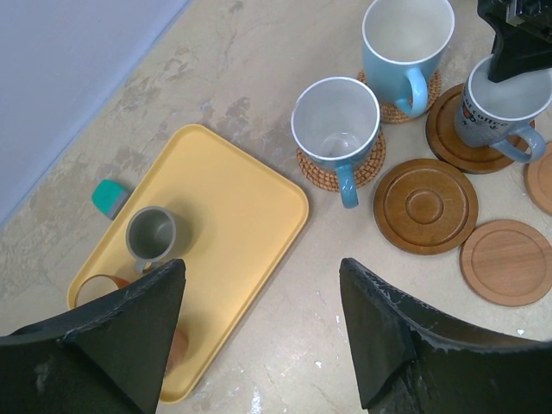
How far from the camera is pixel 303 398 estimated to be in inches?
14.67

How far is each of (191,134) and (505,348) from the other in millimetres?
464

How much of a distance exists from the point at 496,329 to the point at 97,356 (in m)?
0.388

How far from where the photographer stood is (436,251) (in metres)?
0.360

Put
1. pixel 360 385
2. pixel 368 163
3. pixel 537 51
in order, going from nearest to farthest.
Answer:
pixel 360 385 < pixel 537 51 < pixel 368 163

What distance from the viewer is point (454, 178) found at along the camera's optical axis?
1.214 feet

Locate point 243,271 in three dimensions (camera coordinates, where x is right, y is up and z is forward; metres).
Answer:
(-0.045, -0.075, 0.412)

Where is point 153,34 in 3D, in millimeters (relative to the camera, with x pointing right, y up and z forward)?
(-198, 274, 517)

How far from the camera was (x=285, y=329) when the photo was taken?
0.390 metres

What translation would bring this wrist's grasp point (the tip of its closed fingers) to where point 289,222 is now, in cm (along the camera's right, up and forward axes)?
(1.9, 0.9, 26.2)

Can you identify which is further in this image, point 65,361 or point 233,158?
point 233,158

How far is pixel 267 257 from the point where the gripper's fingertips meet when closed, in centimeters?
26.3

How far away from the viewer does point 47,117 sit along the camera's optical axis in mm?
485

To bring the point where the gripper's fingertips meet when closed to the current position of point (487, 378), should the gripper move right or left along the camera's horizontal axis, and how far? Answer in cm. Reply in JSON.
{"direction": "right", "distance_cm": 4.0}

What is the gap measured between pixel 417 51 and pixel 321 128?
14.3 centimetres

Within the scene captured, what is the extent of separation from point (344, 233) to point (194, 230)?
192 millimetres

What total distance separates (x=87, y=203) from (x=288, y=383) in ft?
1.219

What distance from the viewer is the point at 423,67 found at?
1.017ft

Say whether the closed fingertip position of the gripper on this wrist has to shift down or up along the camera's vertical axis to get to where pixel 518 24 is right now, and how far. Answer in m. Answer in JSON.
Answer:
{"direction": "up", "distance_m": 0.153}

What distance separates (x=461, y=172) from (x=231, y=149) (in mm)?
281

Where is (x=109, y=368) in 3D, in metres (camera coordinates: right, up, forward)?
(-0.041, -0.038, 0.080)

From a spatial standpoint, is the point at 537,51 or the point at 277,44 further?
the point at 277,44

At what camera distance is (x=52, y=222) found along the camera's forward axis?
0.494 metres

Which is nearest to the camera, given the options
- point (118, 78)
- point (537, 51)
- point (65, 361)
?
point (65, 361)

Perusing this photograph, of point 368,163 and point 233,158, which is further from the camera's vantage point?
point 233,158

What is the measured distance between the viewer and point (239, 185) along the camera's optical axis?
0.434 m

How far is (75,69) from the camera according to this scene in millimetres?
472
